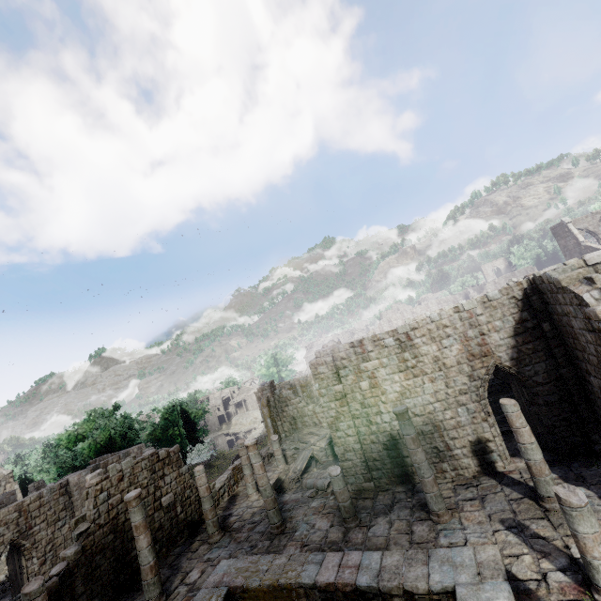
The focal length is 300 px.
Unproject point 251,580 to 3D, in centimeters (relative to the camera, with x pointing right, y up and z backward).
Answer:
(-167, -952, -1020)

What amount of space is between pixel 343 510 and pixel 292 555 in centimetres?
247

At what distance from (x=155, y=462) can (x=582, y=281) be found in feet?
64.2

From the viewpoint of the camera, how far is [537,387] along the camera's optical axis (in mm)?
12055

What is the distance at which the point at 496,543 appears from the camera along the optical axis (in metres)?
8.85

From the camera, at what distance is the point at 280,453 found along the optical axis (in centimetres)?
2114

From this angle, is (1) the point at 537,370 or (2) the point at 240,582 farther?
(1) the point at 537,370

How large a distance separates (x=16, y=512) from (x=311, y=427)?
20.2 meters

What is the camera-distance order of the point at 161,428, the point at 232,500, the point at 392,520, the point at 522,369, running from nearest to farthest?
the point at 392,520 → the point at 522,369 → the point at 232,500 → the point at 161,428

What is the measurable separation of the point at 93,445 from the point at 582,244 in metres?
53.4

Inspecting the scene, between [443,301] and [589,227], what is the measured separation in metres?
28.8

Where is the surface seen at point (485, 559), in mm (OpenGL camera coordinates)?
(4941, -6928, -8047)

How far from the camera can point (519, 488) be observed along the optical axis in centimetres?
1086

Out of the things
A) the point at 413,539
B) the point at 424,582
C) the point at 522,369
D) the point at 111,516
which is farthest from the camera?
the point at 111,516

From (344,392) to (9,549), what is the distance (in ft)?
78.8

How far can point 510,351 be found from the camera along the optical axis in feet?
41.0

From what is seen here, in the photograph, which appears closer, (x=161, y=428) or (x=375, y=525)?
(x=375, y=525)

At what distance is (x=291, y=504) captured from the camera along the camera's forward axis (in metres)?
15.3

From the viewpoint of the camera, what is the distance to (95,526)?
12477 mm

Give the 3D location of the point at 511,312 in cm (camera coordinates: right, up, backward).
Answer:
(880, -49, -1255)

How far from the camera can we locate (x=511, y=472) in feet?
39.3

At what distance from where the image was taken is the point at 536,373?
1209 centimetres
